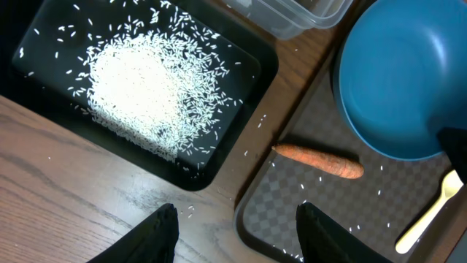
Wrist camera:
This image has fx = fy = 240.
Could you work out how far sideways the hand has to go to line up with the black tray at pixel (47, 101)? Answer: 8.4 in left
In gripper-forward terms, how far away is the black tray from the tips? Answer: 7.2 in
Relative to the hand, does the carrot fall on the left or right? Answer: right
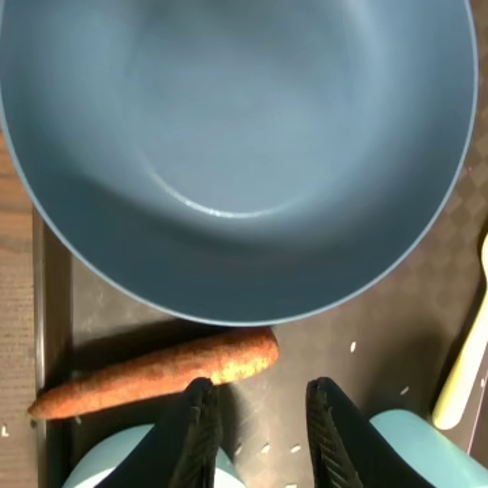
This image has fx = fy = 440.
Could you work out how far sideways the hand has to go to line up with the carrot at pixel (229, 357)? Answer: 0.6 in left
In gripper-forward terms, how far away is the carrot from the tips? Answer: 4.3 in
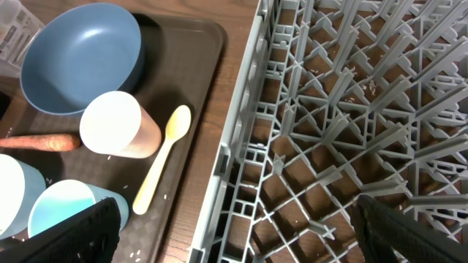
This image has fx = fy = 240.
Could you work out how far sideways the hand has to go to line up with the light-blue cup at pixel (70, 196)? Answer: 7.3 in left
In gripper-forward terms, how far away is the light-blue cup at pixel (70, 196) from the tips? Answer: 5.5 in
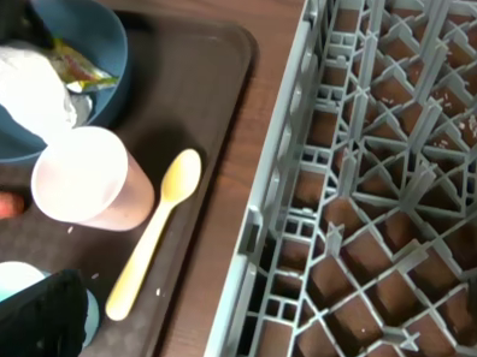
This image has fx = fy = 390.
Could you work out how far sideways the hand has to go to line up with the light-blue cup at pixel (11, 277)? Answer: 7.2 in left
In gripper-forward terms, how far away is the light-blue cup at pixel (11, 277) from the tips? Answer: 5.5 in
